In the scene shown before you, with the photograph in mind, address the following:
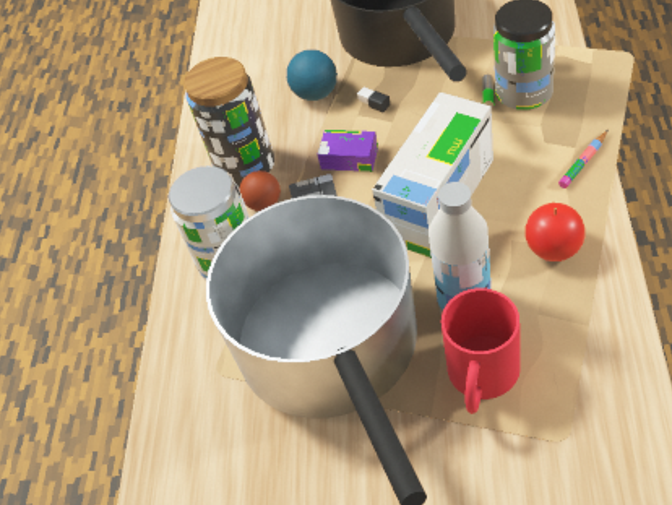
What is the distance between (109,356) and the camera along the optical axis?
1.812m

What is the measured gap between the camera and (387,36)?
3.940 feet

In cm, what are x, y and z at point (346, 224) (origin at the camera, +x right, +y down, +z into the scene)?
(1.1, -3.0, 99.0)

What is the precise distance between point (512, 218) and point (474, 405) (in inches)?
10.78

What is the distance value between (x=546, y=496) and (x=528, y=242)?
27.5cm

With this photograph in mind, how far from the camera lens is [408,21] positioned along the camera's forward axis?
1158 mm

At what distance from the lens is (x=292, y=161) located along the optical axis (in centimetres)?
116.6

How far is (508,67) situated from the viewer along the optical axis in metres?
1.102

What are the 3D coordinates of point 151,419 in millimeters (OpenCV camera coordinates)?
(-188, 171, 972)

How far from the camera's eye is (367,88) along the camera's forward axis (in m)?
1.225

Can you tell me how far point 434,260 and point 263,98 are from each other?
0.442 meters

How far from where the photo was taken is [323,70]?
1179 millimetres

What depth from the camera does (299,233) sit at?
1.007 metres

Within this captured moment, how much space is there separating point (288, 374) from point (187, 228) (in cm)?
20.9

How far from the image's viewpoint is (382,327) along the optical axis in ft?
2.814

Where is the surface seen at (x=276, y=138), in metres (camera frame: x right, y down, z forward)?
(-0.076, -0.146, 1.195)
